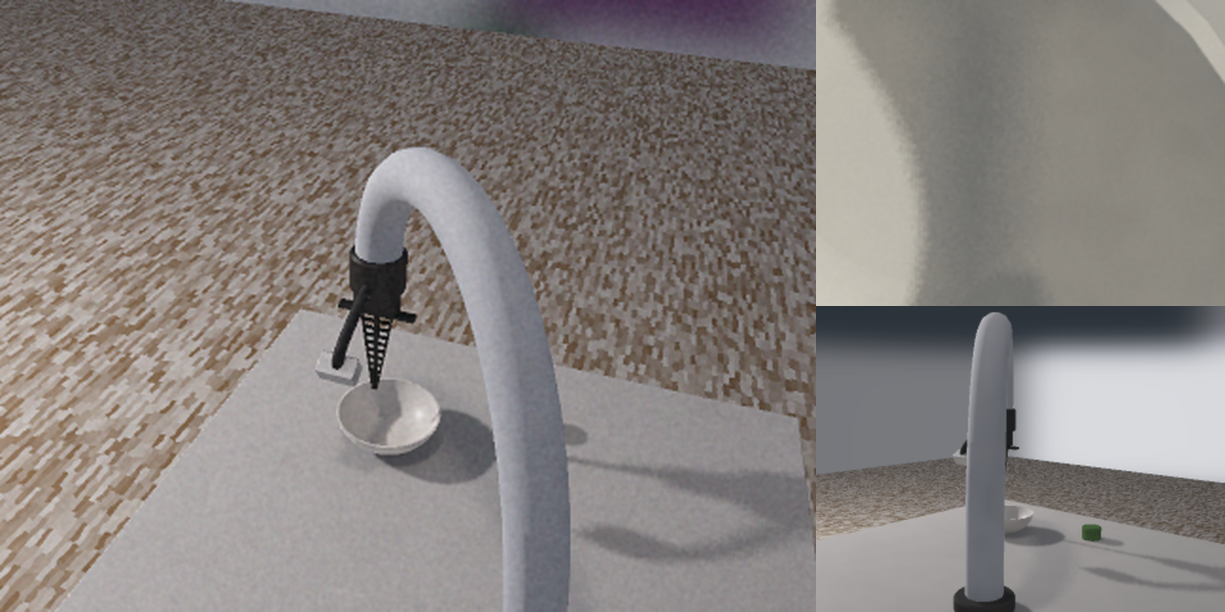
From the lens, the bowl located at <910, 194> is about 181 millimeters away.
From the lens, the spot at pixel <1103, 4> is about 142 millimeters away.
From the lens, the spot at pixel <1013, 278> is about 190 millimeters away.
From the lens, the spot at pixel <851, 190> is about 182 millimeters away.
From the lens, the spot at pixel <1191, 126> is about 151 millimeters away.
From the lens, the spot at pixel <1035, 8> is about 155 millimeters away.
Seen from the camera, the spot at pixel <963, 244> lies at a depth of 187 millimeters.
